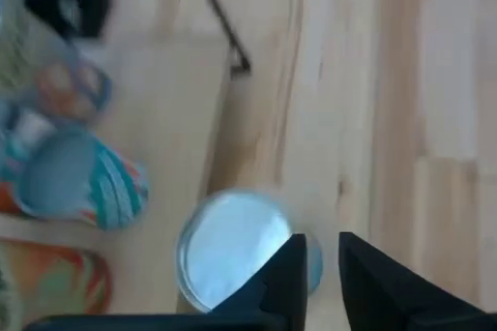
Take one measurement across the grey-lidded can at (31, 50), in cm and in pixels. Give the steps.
Real size ≈ 6.2 cm
Endpoints: (8, 98), (45, 24)
Size in the image = √((45 − 8)² + (98 − 24)²) = 83 px
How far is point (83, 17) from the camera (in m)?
0.376
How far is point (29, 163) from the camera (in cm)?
22.3
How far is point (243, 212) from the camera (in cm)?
18.8
